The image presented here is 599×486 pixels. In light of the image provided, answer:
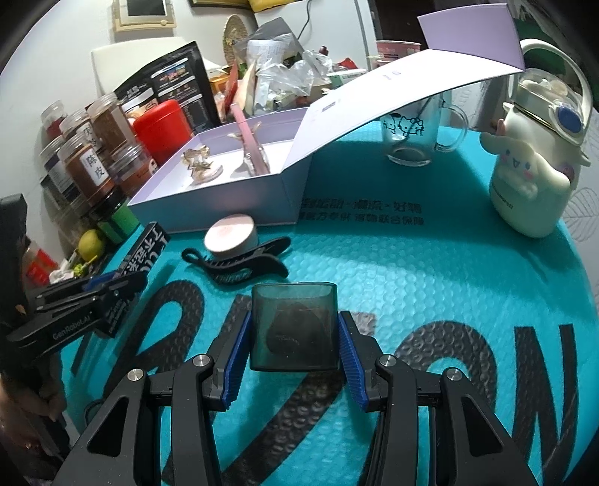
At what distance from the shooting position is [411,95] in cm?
12.0

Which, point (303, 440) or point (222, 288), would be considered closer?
point (303, 440)

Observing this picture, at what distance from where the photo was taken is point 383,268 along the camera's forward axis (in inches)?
6.57

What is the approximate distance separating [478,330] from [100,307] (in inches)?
10.22

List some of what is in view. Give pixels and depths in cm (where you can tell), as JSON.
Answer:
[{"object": "smoky translucent case", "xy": [294, 329], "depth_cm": 10.0}, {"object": "cream kettle", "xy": [535, 164]}, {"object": "glass mug", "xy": [416, 138]}]

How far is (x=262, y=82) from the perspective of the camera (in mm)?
391

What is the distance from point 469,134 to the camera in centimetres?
29.2

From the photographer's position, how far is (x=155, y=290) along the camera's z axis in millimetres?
209

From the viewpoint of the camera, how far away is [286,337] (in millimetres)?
100

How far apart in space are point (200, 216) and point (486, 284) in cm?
28.0

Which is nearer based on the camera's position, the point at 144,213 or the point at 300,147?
the point at 300,147

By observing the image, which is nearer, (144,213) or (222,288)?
(222,288)

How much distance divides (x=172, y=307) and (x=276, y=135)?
1.049 feet

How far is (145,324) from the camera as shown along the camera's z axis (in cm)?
18.2

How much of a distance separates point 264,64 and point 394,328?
543 mm

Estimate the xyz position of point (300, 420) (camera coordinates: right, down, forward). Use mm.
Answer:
(3, 98, 111)

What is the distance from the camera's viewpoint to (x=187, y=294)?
0.195 metres

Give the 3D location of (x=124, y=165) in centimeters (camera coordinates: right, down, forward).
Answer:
(-27.2, -14.3, 27.4)
